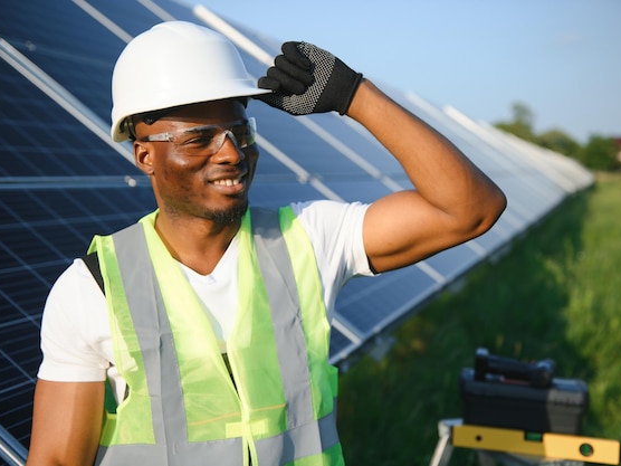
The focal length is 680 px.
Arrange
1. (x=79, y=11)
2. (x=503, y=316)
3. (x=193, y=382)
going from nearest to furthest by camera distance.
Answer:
1. (x=193, y=382)
2. (x=79, y=11)
3. (x=503, y=316)

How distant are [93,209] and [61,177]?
317mm

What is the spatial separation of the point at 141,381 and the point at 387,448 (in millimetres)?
3200

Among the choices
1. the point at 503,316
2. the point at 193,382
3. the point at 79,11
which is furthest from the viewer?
the point at 503,316

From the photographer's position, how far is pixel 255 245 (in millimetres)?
2180

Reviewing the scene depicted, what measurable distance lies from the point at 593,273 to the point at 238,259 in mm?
9800

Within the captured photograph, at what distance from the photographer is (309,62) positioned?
1.98 metres

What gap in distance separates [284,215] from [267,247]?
0.49ft

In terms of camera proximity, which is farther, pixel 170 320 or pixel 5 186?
pixel 5 186

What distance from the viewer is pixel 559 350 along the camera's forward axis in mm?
6924

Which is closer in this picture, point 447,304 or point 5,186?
point 5,186

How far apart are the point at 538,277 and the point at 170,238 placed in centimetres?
873

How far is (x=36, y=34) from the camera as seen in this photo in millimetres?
4237

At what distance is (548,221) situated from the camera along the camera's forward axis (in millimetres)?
18686

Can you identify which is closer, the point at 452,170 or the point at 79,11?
the point at 452,170

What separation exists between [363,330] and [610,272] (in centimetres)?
853

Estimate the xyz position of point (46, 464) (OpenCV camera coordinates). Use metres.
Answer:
(-0.71, 0.62, 1.84)

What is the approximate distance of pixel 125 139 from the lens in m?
2.30

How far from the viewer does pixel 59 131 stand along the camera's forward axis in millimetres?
3603

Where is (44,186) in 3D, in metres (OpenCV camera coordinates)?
(-1.21, -0.21, 3.11)

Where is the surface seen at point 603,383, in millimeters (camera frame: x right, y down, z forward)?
(2584, 1329, 5938)

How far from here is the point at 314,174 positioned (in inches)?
199

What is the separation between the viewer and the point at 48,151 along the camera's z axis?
3.37m
